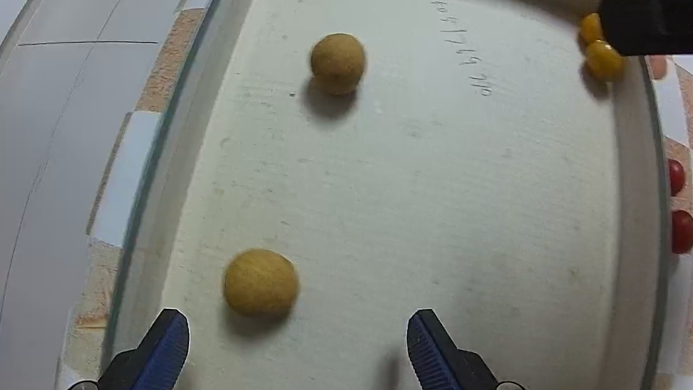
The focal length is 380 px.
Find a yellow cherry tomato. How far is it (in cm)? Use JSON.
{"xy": [604, 61], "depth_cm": 13.5}
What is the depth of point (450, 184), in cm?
14.5
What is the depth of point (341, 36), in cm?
14.2
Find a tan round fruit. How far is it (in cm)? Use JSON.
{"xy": [261, 282], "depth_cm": 12.5}
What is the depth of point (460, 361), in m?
0.08
